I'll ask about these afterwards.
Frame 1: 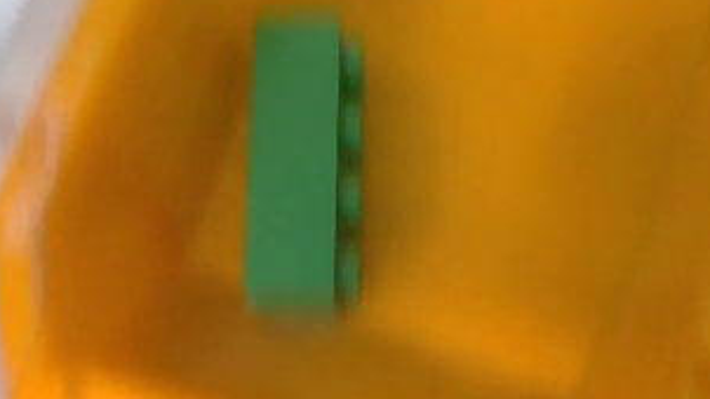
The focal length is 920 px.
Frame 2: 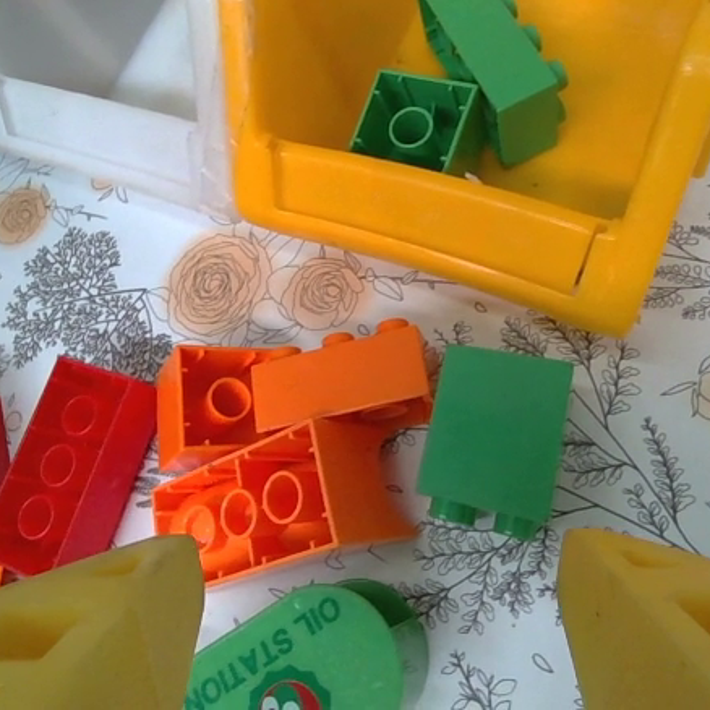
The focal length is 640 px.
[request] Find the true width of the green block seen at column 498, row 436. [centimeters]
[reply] About 3.1 cm across.
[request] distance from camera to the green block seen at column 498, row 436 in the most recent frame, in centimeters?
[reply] 15.1 cm from the camera.
